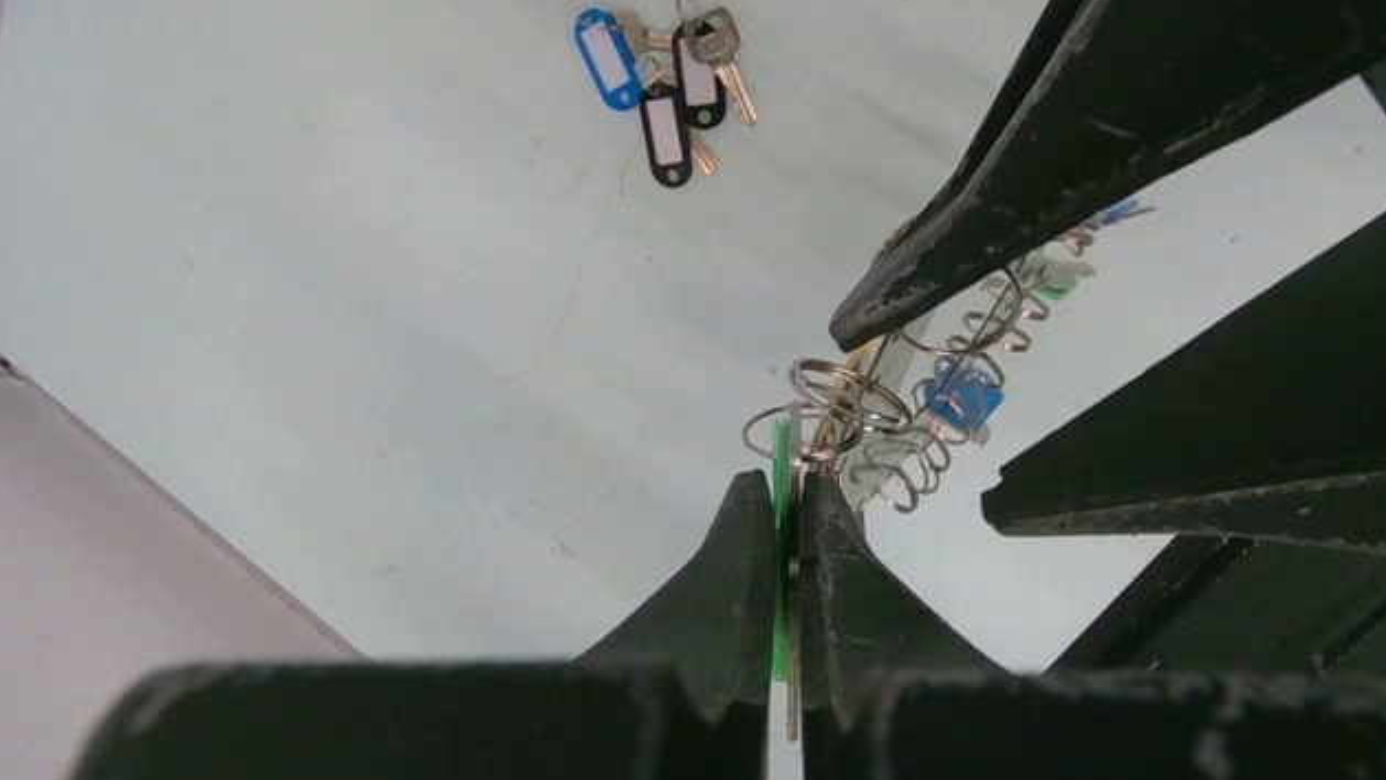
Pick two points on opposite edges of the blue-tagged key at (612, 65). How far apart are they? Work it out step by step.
Real span: about 4.8 cm
Edge pixels: (586, 12), (633, 107)
Apparent span = sqrt((633 - 586)^2 + (107 - 12)^2) = 106 px
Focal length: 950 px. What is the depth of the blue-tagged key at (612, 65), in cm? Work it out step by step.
Depth = focal length * real span / apparent span = 950 * 4.8 / 106 = 43.0 cm
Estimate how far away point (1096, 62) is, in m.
0.088
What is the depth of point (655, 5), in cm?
43.8
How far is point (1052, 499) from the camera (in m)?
0.136
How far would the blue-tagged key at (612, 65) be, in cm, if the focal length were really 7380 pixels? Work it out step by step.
Depth = focal length * real span / apparent span = 7380 * 4.8 / 106 = 334.2 cm
